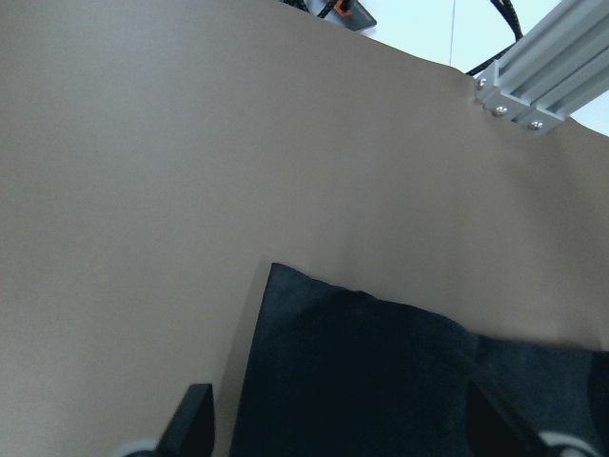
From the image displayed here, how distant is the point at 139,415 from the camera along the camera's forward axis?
20.6cm

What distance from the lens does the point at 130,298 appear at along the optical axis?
0.741 ft

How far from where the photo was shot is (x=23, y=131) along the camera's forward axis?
0.24 meters

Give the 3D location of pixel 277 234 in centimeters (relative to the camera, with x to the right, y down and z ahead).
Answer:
(-1.7, 0.2, 26.7)

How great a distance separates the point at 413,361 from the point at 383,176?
12.5 cm

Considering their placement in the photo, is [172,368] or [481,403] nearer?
[481,403]

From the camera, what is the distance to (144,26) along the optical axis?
28.9 cm

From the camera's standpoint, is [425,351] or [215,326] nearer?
[215,326]

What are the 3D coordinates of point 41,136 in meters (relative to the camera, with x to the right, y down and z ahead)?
(-0.146, -0.052, 0.244)

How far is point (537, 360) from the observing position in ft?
0.94

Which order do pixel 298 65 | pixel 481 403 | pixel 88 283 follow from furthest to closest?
pixel 298 65 → pixel 88 283 → pixel 481 403

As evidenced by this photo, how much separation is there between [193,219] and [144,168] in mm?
42

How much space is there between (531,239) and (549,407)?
12.1cm

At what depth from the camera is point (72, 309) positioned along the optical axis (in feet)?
0.71

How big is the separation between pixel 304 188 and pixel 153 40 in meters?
0.14

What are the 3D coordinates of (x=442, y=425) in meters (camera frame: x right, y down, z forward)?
(0.078, 0.110, 0.251)

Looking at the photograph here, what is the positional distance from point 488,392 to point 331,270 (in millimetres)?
145

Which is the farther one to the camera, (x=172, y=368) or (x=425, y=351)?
(x=425, y=351)

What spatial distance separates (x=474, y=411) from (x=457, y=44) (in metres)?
0.47

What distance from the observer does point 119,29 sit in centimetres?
28.3

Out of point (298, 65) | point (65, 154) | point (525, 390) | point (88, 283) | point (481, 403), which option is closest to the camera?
point (481, 403)

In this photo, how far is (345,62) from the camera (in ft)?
1.09

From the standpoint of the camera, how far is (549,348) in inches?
11.57
